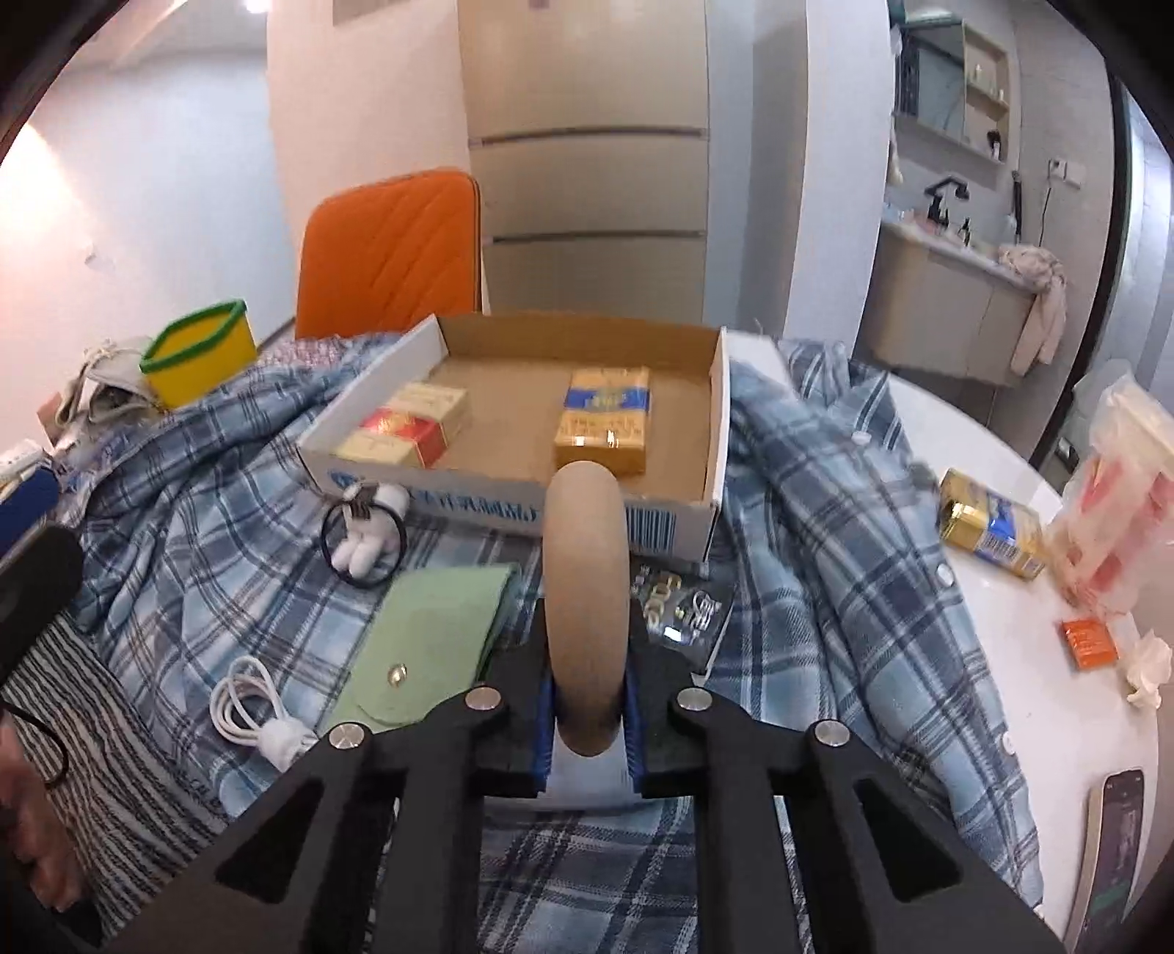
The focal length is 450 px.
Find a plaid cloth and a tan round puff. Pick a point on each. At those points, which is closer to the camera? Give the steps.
Plaid cloth: at (844, 514), depth ≈ 18.8 cm
Tan round puff: at (588, 558), depth ≈ 8.9 cm
Depths: 8.9 < 18.8
Closer: tan round puff
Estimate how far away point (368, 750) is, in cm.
6.2
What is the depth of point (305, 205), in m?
1.18
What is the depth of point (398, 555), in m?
0.22
